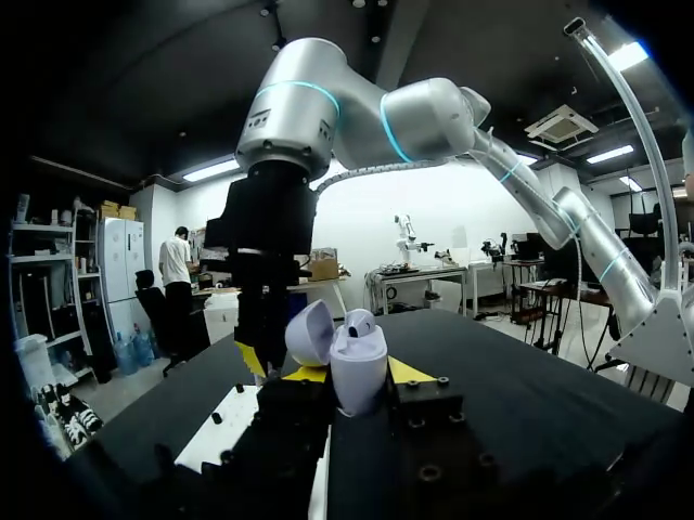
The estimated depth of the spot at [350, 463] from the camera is 6.2 in.
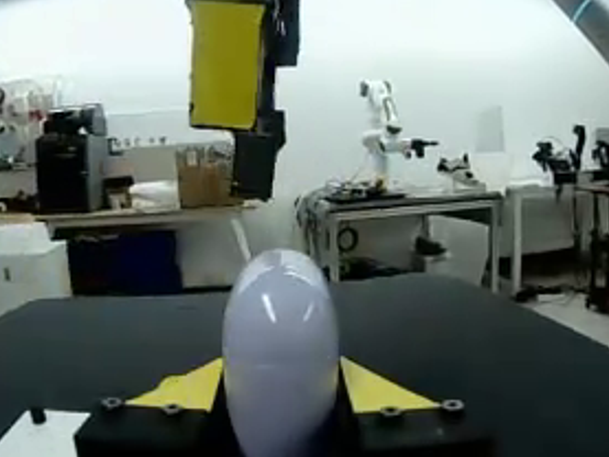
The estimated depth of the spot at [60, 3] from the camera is 111.6 in.
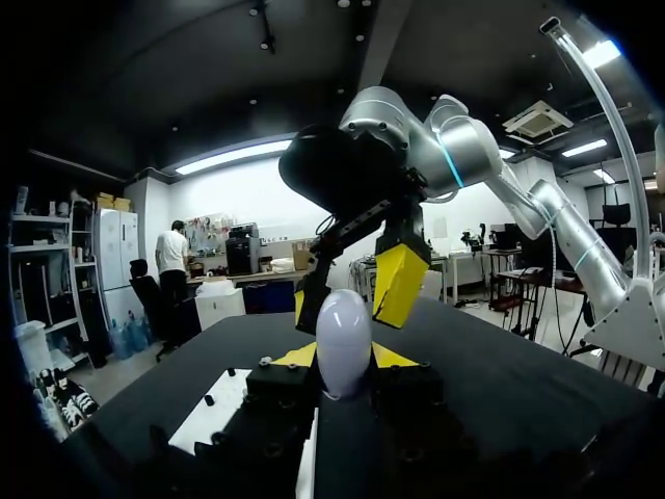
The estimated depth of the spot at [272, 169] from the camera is 119.6 in.
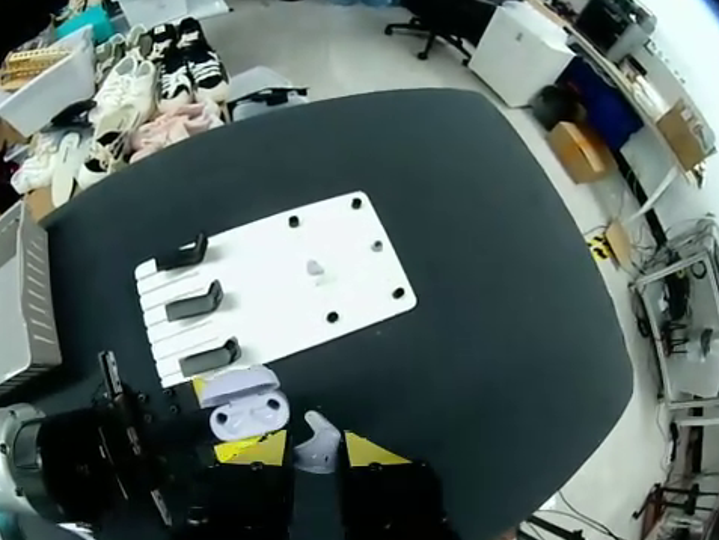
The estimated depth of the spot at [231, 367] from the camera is 11.7 in.
